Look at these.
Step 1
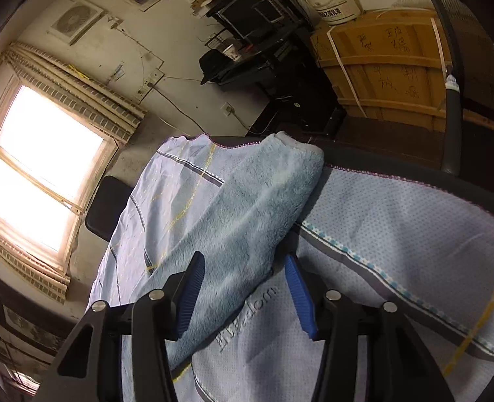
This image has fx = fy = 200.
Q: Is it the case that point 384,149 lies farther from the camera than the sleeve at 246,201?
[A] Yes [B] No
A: [A]
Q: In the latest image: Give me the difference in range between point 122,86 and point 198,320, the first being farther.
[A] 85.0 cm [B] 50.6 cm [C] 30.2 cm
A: [A]
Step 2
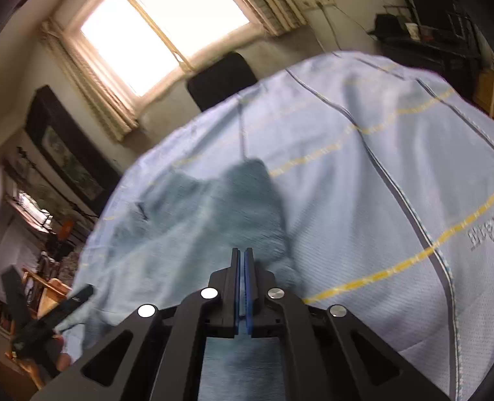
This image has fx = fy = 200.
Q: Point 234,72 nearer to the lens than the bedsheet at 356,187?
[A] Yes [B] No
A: [B]
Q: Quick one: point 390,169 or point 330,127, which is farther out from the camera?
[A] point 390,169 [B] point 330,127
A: [B]
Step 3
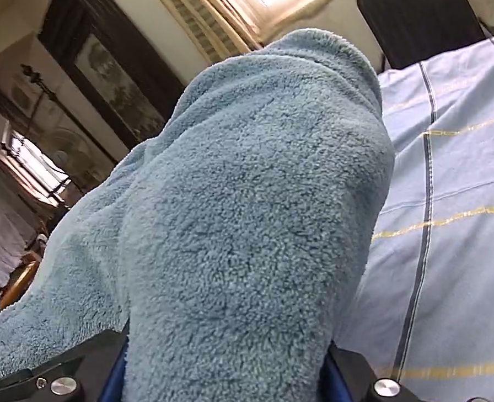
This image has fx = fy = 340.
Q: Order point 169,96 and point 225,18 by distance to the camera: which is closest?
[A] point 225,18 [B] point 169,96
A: [A]
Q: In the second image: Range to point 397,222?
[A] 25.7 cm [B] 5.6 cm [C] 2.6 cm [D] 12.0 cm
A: [D]
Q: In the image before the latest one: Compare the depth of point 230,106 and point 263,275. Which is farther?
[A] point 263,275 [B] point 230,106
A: [B]
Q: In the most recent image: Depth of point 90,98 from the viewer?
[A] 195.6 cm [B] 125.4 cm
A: [A]
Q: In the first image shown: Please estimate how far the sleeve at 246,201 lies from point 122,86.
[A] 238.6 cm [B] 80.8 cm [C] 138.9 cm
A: [C]
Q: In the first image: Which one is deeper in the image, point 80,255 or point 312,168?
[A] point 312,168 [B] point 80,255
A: [B]
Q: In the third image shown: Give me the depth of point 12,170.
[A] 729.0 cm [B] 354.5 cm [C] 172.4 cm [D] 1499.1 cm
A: [B]
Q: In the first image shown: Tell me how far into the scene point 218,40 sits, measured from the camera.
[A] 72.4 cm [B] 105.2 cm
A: [B]
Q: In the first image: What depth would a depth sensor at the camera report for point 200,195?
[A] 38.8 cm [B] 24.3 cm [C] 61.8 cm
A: [B]
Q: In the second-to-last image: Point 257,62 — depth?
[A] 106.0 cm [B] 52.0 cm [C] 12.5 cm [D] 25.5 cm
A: [A]
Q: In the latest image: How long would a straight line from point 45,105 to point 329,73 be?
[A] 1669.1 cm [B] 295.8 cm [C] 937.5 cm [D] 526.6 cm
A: [B]
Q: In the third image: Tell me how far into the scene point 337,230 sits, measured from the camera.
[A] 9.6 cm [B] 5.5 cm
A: [A]
